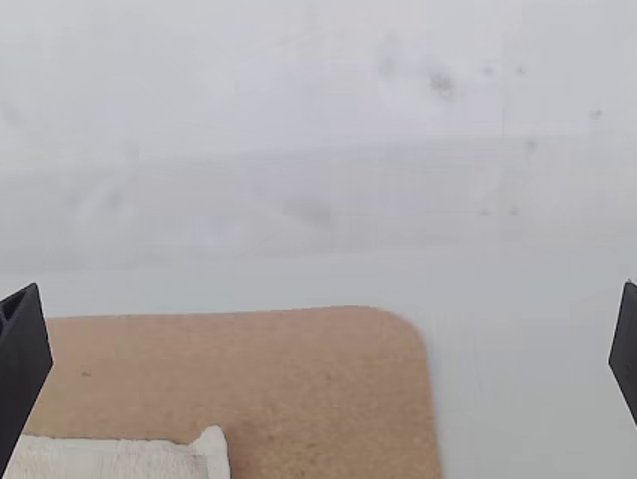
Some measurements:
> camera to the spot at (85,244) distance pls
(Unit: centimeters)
85.7 centimeters.
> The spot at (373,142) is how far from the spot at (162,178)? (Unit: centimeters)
21.2 centimeters.
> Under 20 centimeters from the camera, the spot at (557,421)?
No.
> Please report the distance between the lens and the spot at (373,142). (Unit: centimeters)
77.4 centimeters.
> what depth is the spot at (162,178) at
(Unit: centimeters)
80.9 centimeters.
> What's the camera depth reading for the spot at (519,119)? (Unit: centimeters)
75.1 centimeters.
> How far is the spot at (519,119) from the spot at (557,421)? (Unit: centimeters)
43.7 centimeters.
